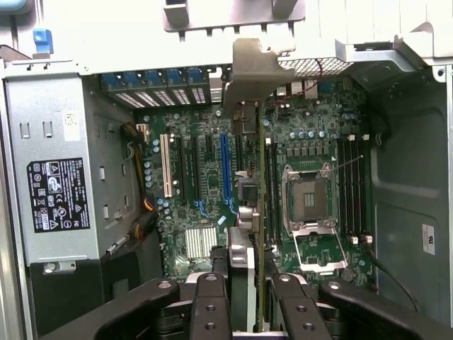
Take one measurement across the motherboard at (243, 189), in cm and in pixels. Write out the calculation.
True size ≈ 31.3 cm
Edge pixels: (149, 195), (369, 182)
Apparent size = sqrt((369 - 149)^2 + (195 - 182)^2) = 220 px
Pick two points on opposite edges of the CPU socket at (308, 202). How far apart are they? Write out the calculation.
True size ≈ 8.6 cm
Edge pixels: (306, 171), (310, 233)
Apparent size = sqrt((310 - 306)^2 + (233 - 171)^2) = 62 px
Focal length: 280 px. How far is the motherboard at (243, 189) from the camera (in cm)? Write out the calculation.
Depth = focal length * true size / apparent size = 280 * 31.3 / 220 = 39.8 cm
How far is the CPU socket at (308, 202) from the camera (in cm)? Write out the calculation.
Depth = focal length * true size / apparent size = 280 * 8.6 / 62 = 38.8 cm
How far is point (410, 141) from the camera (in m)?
0.31
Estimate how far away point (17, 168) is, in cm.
24.4
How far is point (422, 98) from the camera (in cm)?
28.3
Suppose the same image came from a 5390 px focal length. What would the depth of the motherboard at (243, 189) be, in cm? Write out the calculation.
Depth = focal length * true size / apparent size = 5390 * 31.3 / 220 = 766.9 cm
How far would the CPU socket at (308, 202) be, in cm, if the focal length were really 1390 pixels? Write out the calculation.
Depth = focal length * true size / apparent size = 1390 * 8.6 / 62 = 192.8 cm
